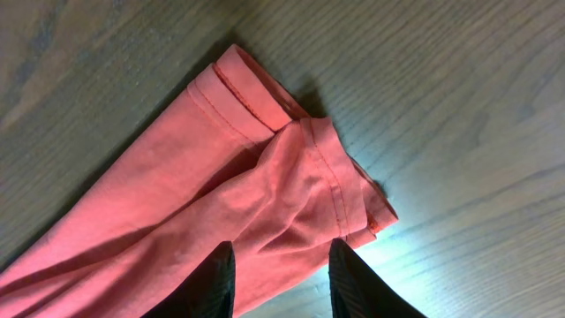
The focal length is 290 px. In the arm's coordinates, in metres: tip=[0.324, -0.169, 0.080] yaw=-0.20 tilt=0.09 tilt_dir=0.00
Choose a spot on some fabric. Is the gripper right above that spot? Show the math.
Fabric: at (238, 173)
Going straight down, the gripper lands at: (269, 166)
Error right in the picture ≈ -0.018 m
Error up in the picture ≈ -0.010 m
Picture right, in the arm's axes = (cos(yaw), sin(yaw)) = (cos(-0.20), sin(-0.20)) = (0.980, -0.199)
Picture up, in the arm's axes = (-sin(yaw), cos(yaw)) = (0.199, 0.980)
Move = error right · picture right + error up · picture up = -0.018 · (0.980, -0.199) + (-0.010) · (0.199, 0.980) = (-0.020, -0.006) m
Target = tip + move = (0.324, -0.169) + (-0.020, -0.006) = (0.304, -0.175) m
Length of the move = √((-0.020)² + (-0.006)²) = 0.021 m
Lined up (within 0.02 m)? 0.021 ≥ 0.02, so no
